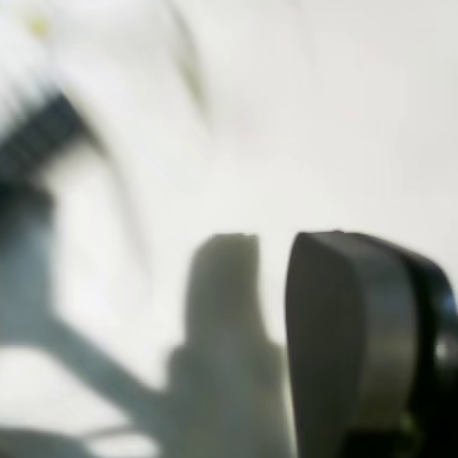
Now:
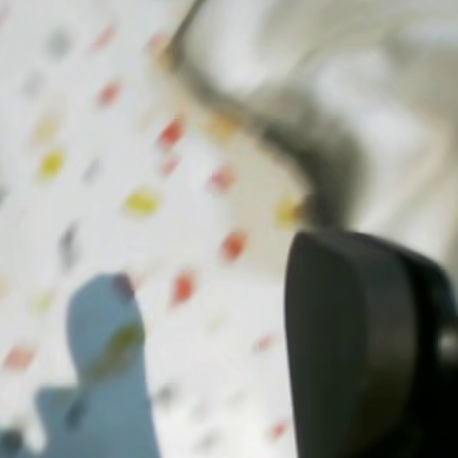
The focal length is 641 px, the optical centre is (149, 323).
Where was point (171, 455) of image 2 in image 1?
[63, 260]
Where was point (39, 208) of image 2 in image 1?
out of view
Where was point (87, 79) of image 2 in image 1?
out of view
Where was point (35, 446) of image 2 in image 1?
out of view
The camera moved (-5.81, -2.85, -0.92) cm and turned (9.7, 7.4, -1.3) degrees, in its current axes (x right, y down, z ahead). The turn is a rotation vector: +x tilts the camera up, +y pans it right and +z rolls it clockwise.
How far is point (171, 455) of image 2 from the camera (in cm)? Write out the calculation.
In image 1: (63, 260)
Lens distortion: small
With the camera's turn undone = (63, 260) rotated by (-9.7, -7.4, 1.3) degrees = (-23, 366)
Disparity in x = -23 - 171 = -194 px
Pixels from centre = -23 - 149 = -172 px
Depth = (focal length · move right - pixels from centre · move ahead) / disparity = (641 · (-5.81) - (-172) · (-0.92)) / (-194) = (-3724.21 - 158.24) / (-194) = -3882.45 / (-194) = 20.0 cm
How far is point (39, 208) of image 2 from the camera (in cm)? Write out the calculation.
In image 1: out of view, so can't triangulate
Depth by eye ≈ 21.0 cm
